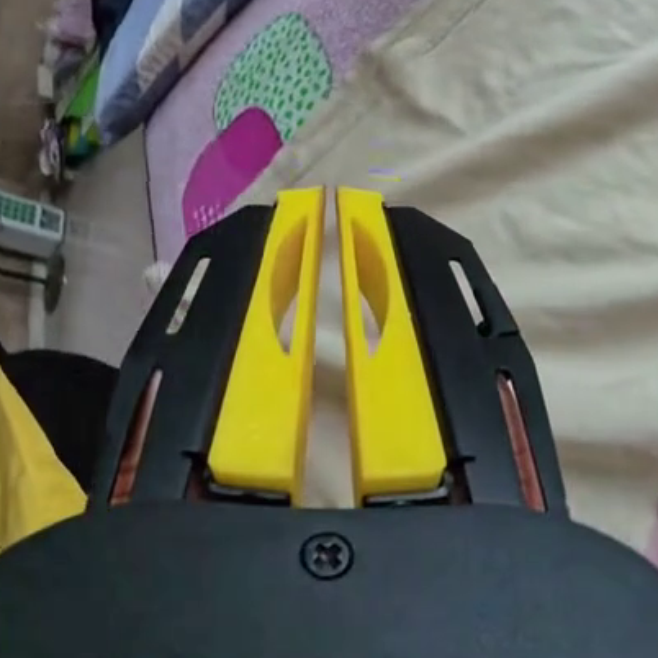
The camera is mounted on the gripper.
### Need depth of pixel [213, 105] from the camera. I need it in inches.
17.9 in

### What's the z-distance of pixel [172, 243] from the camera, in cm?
46.7 cm

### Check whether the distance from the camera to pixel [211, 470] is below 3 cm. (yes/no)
no

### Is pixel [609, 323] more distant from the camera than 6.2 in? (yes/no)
yes

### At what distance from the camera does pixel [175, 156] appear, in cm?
49.2 cm

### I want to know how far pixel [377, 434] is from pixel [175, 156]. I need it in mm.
506 mm

